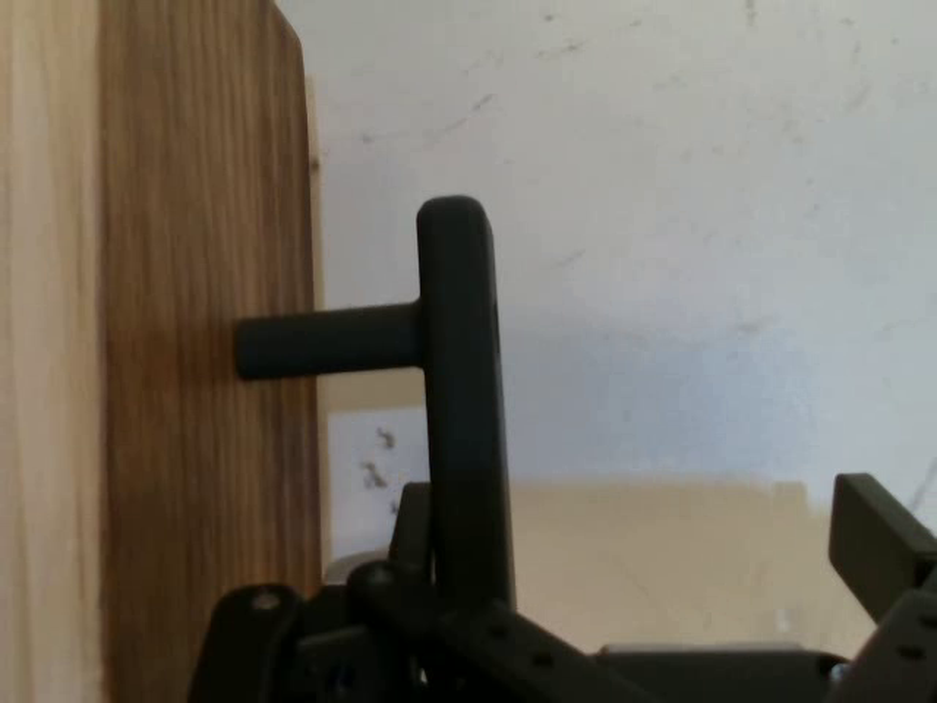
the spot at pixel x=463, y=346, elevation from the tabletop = 8.1 cm
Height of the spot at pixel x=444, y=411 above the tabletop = 8.2 cm
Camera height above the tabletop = 24.6 cm
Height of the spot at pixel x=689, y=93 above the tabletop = 0.0 cm
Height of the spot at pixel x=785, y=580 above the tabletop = 0.0 cm
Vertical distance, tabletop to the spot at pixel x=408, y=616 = 12.7 cm
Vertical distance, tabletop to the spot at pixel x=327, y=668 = 12.9 cm
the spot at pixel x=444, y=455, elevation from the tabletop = 8.3 cm
